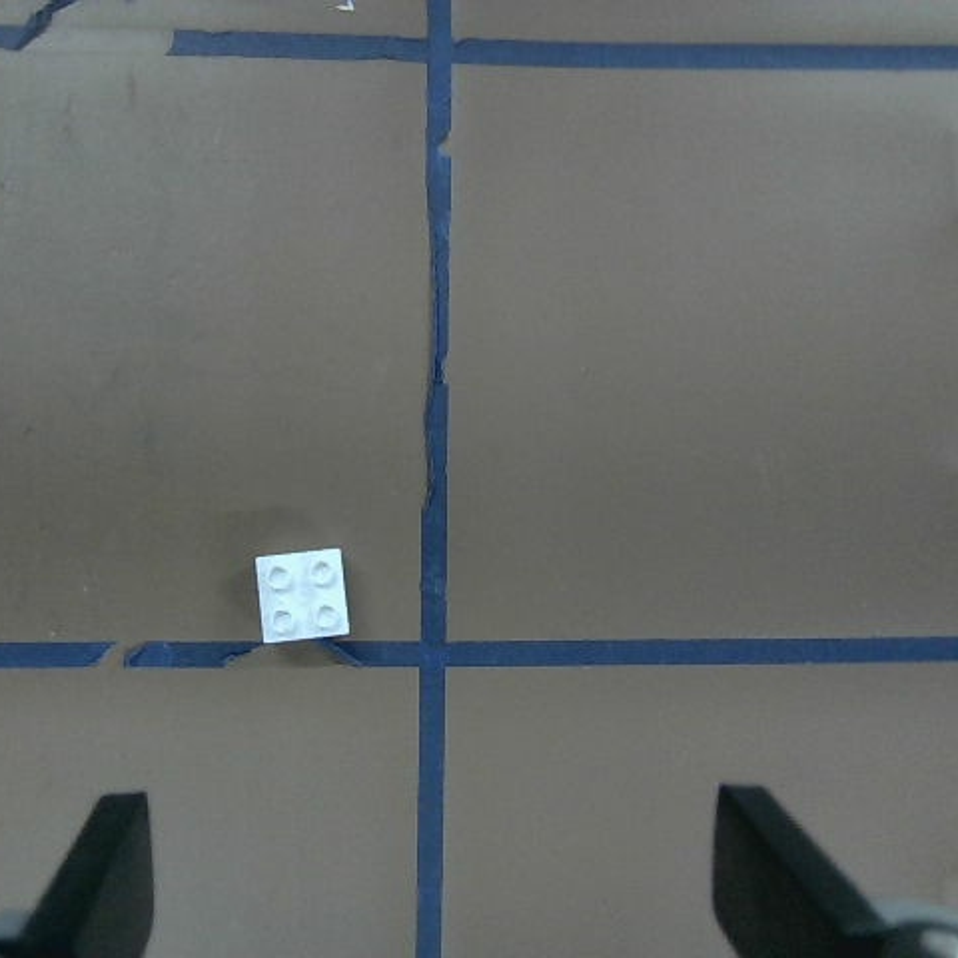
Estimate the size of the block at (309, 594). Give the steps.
Actual size ≈ 3.0 cm
Edge pixels: (260, 600), (344, 591)
Apparent size = √((344 − 260)² + (600 − 591)²) = 84 px
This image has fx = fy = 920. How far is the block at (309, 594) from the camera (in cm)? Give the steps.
Distance from the camera = focal length × actual size / apparent size = 920 × 3.0 / 84 = 32.9 cm
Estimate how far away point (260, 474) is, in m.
0.359
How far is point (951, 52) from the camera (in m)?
0.369
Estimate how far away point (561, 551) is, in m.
0.362
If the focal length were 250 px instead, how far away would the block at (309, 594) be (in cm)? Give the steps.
Distance from the camera = focal length × actual size / apparent size = 250 × 3.0 / 84 = 8.9 cm
